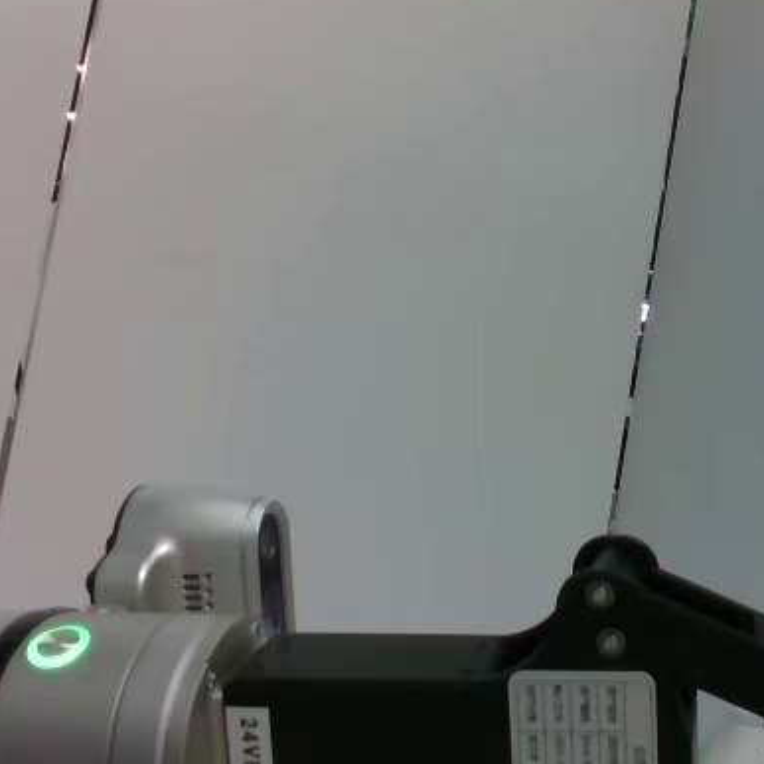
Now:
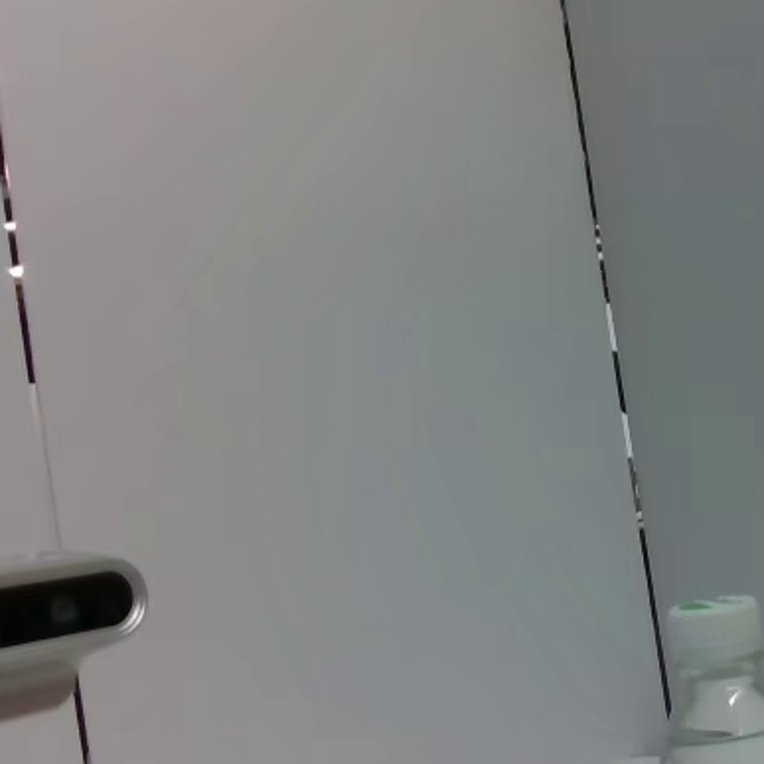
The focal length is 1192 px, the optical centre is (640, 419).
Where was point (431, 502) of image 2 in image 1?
[408, 476]
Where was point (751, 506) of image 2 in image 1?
[733, 580]
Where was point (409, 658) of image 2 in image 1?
[334, 627]
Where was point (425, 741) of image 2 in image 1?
hidden
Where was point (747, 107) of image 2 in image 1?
out of view
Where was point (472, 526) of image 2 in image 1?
[441, 513]
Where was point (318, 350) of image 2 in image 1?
[349, 286]
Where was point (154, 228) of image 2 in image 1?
[230, 109]
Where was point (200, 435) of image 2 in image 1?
[203, 330]
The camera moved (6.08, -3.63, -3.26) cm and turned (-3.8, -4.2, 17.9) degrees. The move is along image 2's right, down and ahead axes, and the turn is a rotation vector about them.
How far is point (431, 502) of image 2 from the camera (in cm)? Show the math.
Same point in image 1: (408, 476)
Lens distortion: small
Corrected for the turn = (408, 476) rotated by (3.8, 4.2, -17.9) degrees = (513, 452)
Parallax in x = 513 - 431 = 82 px
Pixels from centre = 513 - 640 = -127 px
Depth = (focal length * move right - pixels from centre * move ahead) / parallax = (1192 * 6.08 - (-127) * (-3.26)) / 82 = (7247.36 - 414.02) / 82 = 6833.34 / 82 = 83.3 cm
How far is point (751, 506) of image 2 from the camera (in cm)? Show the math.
Same point in image 1: (733, 580)
Lens distortion: small
Corrected for the turn = (733, 580) rotated by (3.8, 4.2, -17.9) degrees = (852, 453)
Parallax in x = 852 - 751 = 101 px
Pixels from centre = 852 - 640 = 212 px
Depth = (focal length * move right - pixels from centre * move ahead) / parallax = (1192 * 6.08 - 212 * (-3.26)) / 101 = (7247.36 - (-691.12)) / 101 = 7938.48 / 101 = 78.6 cm
